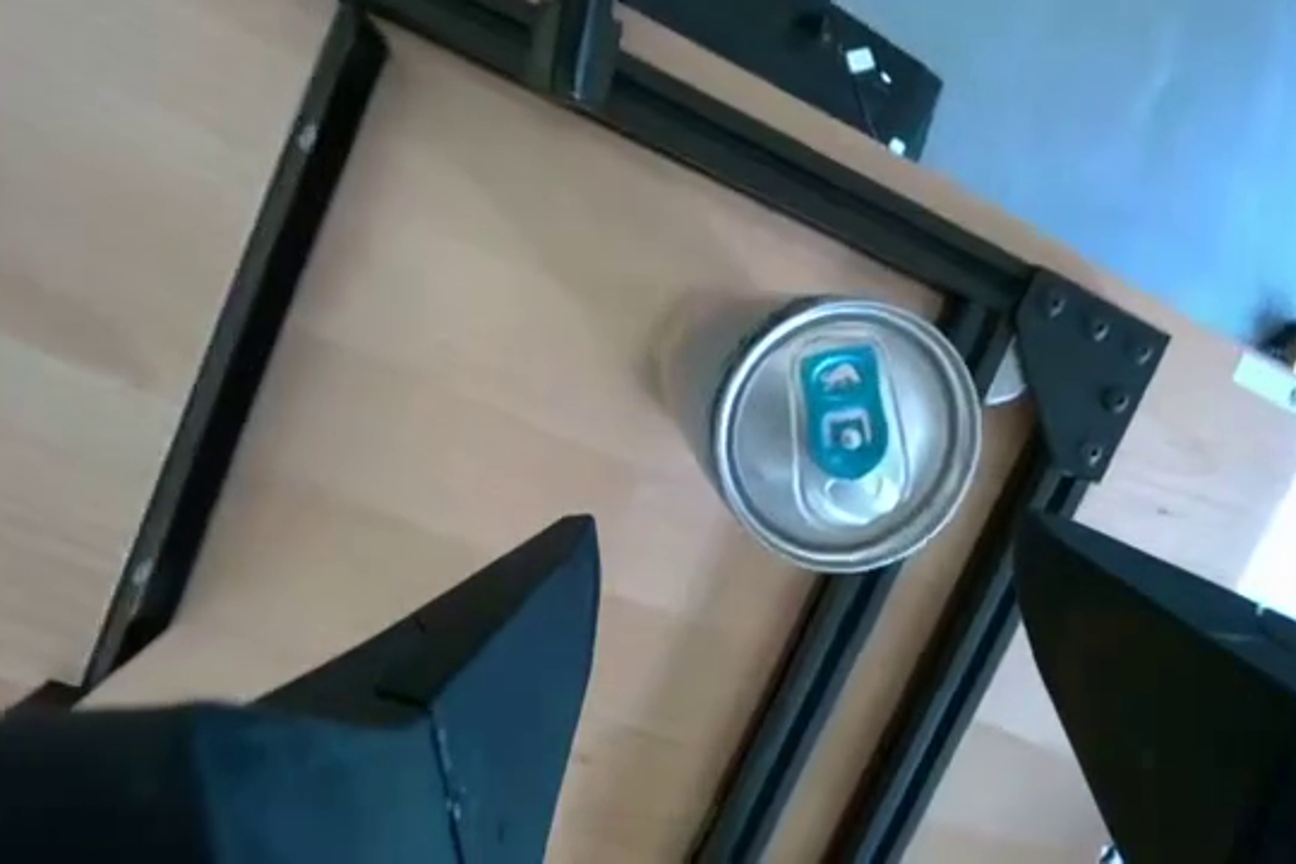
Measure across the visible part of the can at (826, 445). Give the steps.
Actual span: about 5.1 cm
Endpoints: (816, 299), (836, 571)
Apparent span = sqrt((836 - 816)^2 + (571 - 299)^2) = 273 px
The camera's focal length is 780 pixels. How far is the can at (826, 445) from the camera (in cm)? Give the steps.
Depth = focal length * actual span / apparent span = 780 * 5.1 / 273 = 14.6 cm
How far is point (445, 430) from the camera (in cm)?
26.2
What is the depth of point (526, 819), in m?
0.081
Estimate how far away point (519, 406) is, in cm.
26.5
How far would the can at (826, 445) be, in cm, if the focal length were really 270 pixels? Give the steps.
Depth = focal length * actual span / apparent span = 270 * 5.1 / 273 = 5.0 cm
